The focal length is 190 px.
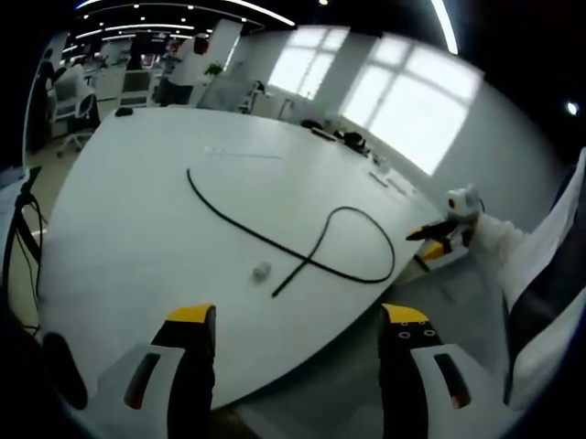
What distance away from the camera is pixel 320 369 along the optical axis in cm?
21.5

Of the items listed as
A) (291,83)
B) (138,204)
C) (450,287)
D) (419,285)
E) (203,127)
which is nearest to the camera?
(450,287)

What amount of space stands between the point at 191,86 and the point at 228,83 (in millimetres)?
1227

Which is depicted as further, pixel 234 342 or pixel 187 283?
pixel 187 283

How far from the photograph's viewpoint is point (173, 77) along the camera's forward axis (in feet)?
5.300

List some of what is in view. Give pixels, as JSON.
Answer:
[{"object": "small pale cable gland", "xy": [263, 271]}, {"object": "black cable", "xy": [308, 260]}]

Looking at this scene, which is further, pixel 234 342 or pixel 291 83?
pixel 291 83

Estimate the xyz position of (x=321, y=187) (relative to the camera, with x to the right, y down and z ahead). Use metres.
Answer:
(0.090, -0.113, 0.656)

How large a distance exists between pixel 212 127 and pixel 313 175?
1.593 feet

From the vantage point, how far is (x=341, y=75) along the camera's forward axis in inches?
95.23

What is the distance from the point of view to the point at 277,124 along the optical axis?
46.12 inches

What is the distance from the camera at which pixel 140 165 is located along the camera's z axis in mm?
359

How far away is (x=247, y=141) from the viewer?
0.725 m

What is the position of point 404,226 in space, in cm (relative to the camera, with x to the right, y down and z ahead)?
(46.8, 2.4, 74.0)

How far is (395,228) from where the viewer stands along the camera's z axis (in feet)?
2.233

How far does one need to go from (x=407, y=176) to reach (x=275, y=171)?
2206 millimetres

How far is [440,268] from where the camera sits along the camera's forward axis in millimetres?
319

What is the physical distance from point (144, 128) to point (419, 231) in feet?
3.075
